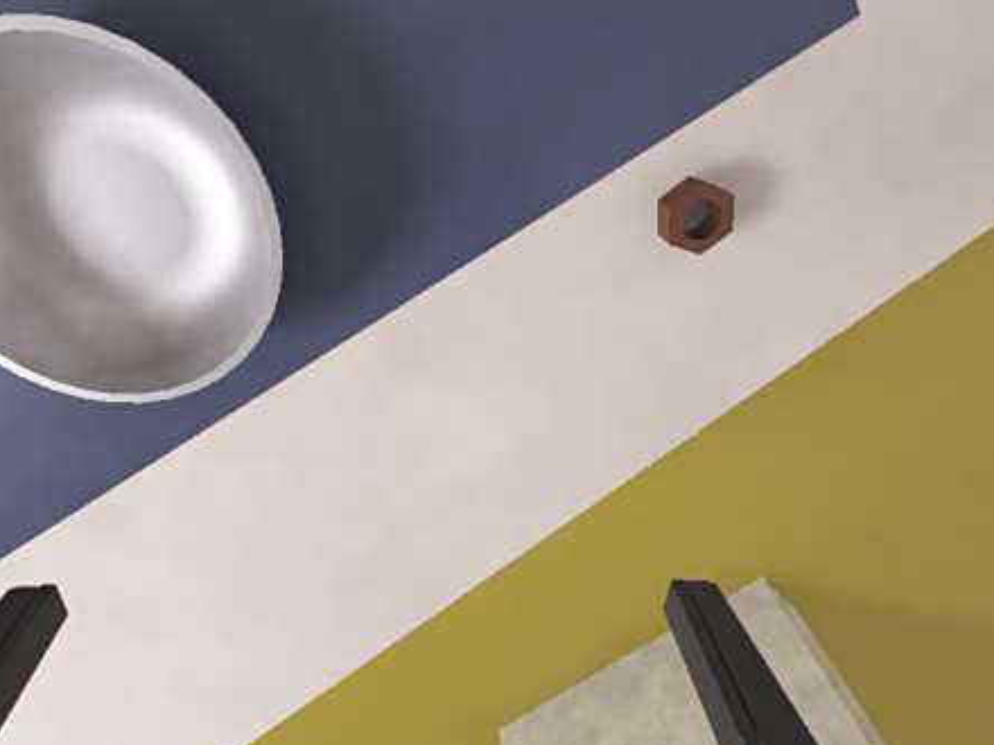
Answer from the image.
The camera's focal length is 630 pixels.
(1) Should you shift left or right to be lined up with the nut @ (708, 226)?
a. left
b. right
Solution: b
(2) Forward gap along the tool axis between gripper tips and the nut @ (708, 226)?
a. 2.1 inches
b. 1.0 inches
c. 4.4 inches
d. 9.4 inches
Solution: c
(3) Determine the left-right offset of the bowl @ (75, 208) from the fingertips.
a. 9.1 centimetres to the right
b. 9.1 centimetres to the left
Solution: b
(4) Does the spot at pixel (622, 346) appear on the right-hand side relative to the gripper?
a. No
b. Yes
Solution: b
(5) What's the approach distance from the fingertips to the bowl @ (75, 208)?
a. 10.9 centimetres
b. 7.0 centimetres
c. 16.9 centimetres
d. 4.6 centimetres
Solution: a
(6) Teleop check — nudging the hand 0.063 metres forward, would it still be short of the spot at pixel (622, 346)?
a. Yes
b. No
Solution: a
